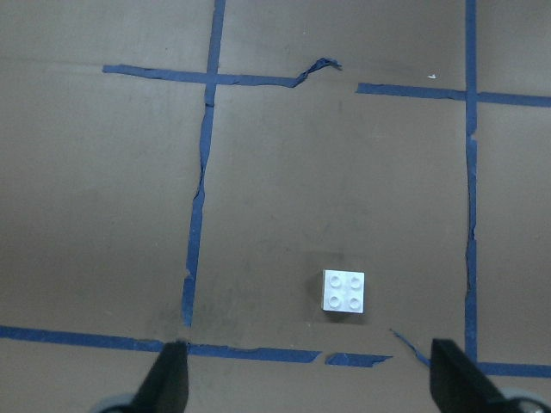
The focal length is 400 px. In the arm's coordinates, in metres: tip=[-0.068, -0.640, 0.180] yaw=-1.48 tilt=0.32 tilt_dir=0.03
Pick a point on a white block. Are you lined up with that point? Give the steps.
White block: at (343, 286)
Where the gripper would land: (289, 318)
Error right in the picture ≈ 0.043 m
Error up in the picture ≈ 0.026 m
Picture right, in the arm's axes = (cos(yaw), sin(yaw)) = (cos(-1.48), sin(-1.48)) = (0.091, -0.996)
Picture up, in the arm's axes = (-sin(yaw), cos(yaw)) = (0.996, 0.091)
Move = error right × picture right + error up × picture up = 0.043 × (0.091, -0.996) + 0.026 × (0.996, 0.091) = (0.030, -0.040) m
New position = tip + move = (-0.068, -0.640) + (0.030, -0.040) = (-0.038, -0.680) m
Distance to move = √(0.030² + (-0.040)²) = 0.050 m
Lined up (within 0.02 m)? 0.050 ≥ 0.02, so no
